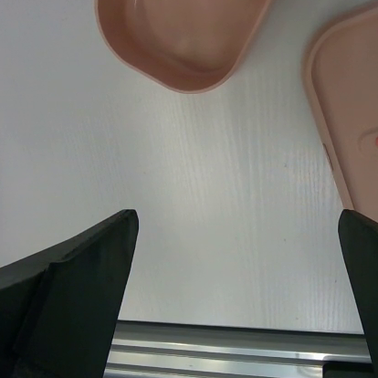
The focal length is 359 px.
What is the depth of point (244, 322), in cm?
35.5
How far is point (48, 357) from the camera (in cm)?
8.2
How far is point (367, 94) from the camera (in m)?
0.254
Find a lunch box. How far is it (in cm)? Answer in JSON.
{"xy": [183, 12], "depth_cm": 25.6}
